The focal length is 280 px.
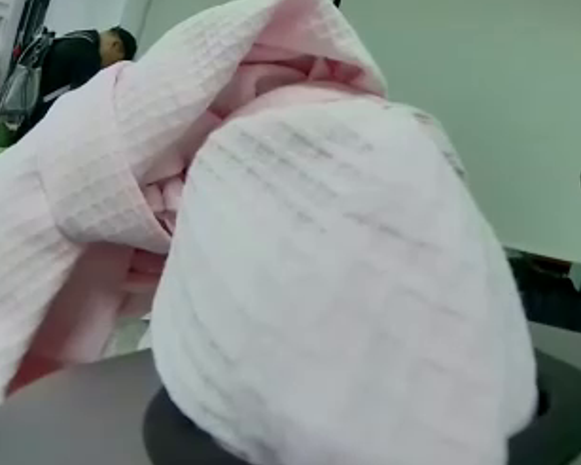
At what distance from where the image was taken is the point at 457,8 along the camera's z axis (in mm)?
940

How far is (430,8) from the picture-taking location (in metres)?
1.01

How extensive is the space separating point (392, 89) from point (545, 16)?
2.883 feet

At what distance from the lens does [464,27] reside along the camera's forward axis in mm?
951

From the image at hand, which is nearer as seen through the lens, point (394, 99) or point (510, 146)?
point (510, 146)

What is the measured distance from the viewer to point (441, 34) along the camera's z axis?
1017mm

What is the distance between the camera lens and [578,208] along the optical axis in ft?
2.90

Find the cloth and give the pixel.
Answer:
(334,324)

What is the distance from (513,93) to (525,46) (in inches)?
9.98

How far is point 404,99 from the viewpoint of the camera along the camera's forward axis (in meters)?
1.19

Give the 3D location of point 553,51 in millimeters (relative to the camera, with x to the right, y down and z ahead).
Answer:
(1157, -819, 759)

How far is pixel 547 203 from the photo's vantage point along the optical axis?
95.8cm

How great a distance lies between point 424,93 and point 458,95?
167mm

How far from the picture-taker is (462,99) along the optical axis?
3.449 feet

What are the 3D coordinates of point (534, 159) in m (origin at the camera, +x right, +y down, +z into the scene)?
(1.087, -0.304, 0.946)

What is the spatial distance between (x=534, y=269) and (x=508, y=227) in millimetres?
532

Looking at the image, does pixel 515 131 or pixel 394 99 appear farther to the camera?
pixel 394 99
